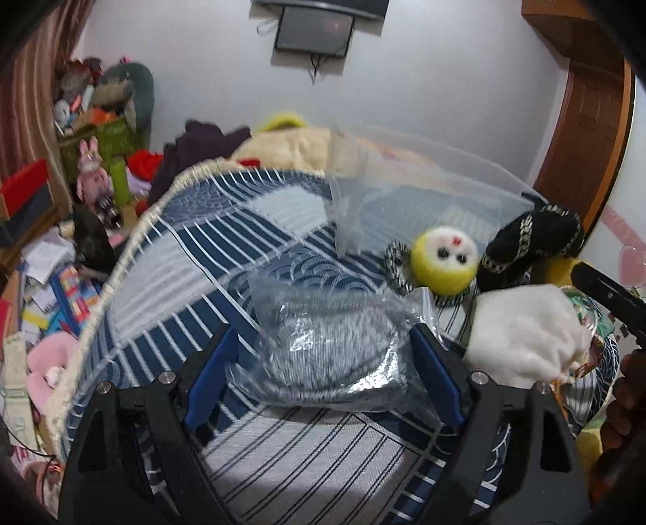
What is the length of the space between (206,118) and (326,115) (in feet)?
2.398

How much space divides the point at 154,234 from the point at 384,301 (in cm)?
18.5

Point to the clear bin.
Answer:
(424, 194)

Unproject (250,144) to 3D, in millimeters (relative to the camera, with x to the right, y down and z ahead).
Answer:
(-199, -316, 598)

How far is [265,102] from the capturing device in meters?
1.202

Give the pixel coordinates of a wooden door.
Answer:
(585,120)

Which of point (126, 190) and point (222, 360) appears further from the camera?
point (126, 190)

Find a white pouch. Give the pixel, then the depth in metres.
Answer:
(521, 335), 0.075 metres

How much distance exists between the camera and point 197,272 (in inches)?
5.68

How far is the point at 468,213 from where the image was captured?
0.525ft

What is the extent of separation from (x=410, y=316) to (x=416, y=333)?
0.042 ft

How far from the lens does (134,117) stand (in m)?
0.919

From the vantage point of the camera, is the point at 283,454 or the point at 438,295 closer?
the point at 283,454

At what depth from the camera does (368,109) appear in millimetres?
1281

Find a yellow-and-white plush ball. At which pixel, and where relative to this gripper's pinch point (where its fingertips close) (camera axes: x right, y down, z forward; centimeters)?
[444,261], offset (7.6, -3.4, 1.2)

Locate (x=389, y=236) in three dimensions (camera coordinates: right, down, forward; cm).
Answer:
(4.6, -1.8, 17.2)

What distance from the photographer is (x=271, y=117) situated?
127.0 centimetres

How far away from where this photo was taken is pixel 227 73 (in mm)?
1036

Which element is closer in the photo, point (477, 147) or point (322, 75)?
point (322, 75)

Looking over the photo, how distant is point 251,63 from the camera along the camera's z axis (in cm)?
102.0

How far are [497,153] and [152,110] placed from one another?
2451 mm
